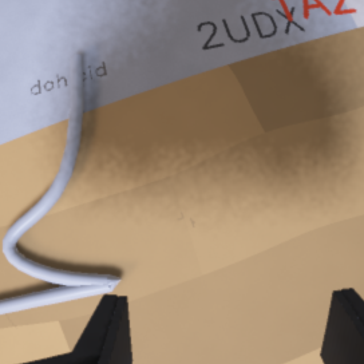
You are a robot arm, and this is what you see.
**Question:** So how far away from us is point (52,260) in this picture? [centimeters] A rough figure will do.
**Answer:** Point (52,260) sits about 15 centimeters away.

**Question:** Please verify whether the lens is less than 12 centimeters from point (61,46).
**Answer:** No

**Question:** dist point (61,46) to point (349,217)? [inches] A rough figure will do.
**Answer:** 6 inches or so.

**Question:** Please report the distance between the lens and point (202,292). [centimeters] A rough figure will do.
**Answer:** Roughly 15 centimeters from the viewpoint.

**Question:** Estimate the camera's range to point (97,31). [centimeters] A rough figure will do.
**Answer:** 18 centimeters or so.

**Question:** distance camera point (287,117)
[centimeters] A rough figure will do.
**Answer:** Approximately 16 centimeters.

